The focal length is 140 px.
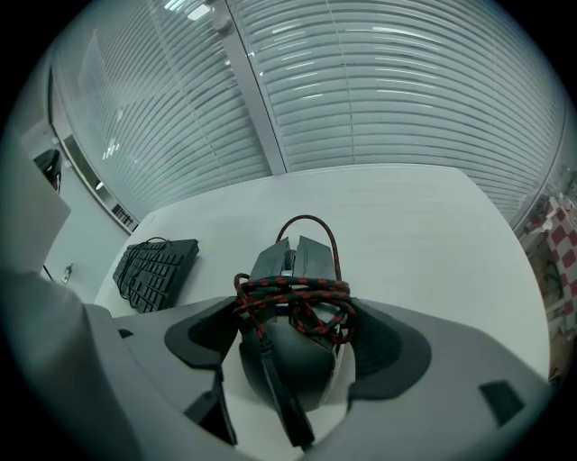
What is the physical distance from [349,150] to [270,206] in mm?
223

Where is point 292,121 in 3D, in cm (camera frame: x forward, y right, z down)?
(24.4, 0.7, -23.0)

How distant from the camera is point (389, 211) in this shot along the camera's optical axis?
185 millimetres

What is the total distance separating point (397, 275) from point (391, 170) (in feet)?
0.838

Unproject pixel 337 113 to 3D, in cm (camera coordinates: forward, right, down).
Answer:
(21.9, 9.9, -23.5)

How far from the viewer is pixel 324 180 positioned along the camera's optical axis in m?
0.278

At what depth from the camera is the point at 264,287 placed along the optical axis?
3.60 inches

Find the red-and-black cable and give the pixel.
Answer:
(297, 302)

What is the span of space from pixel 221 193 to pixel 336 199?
0.994ft

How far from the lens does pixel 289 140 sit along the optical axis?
27.9 cm

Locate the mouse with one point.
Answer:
(289,357)

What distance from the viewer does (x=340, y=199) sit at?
0.228 m

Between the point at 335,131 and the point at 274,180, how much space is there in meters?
0.181

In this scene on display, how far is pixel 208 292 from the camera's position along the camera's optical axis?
0.165 m

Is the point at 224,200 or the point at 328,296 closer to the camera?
the point at 328,296

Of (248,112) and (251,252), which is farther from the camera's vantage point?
(248,112)

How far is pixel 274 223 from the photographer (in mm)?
227

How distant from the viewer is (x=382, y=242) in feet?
0.509

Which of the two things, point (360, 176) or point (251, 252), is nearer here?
point (251, 252)
